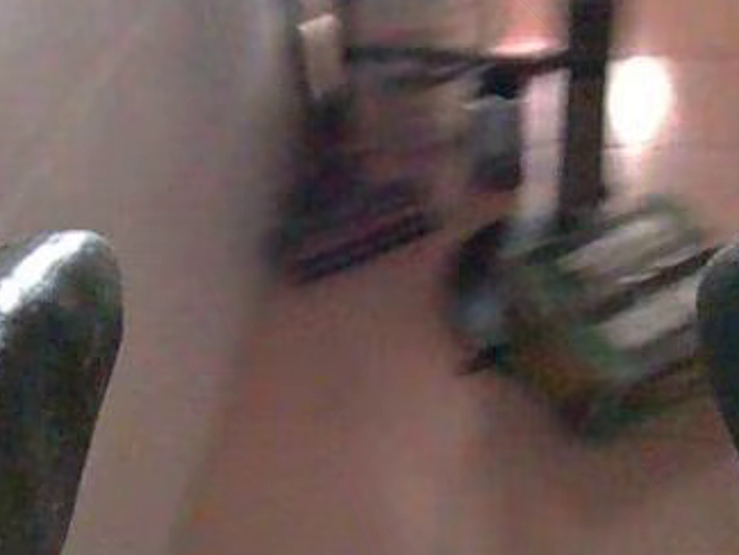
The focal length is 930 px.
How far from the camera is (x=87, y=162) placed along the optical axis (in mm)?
666

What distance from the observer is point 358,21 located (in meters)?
1.13

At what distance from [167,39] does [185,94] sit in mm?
61

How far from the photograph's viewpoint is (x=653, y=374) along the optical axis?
884mm

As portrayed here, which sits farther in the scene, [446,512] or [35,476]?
[446,512]

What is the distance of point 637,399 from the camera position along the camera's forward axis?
91.0cm

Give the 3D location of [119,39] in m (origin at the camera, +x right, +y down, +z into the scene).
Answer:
(-0.194, -0.184, 0.708)

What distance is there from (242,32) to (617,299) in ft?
1.58

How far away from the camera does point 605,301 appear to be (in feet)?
2.98

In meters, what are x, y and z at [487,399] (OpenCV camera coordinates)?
(0.124, 0.128, 0.989)

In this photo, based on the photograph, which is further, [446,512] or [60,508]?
[446,512]

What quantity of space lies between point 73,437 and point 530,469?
0.88 meters

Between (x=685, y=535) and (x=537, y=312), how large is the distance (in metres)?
0.25

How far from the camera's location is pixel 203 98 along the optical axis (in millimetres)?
893

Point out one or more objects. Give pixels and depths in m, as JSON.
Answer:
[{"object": "dark block", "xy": [608, 305], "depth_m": 0.905}]

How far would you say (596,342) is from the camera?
2.904 feet

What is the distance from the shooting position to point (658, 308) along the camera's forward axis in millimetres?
904
